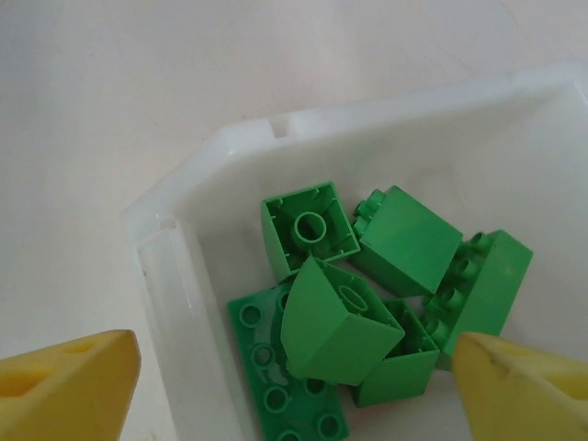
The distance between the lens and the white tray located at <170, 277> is 12.3 cm.
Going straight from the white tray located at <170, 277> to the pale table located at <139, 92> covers 10.8 cm.
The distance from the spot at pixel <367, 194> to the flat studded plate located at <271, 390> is 10.7 cm.
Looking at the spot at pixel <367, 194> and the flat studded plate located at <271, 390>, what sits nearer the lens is the flat studded plate located at <271, 390>.
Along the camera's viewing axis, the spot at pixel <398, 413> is 16.4 cm out.
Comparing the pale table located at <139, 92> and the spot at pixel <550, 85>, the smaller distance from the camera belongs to the spot at pixel <550, 85>.
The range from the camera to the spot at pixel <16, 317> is 14.5 cm.
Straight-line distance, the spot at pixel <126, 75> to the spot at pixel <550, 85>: 18.9 cm.
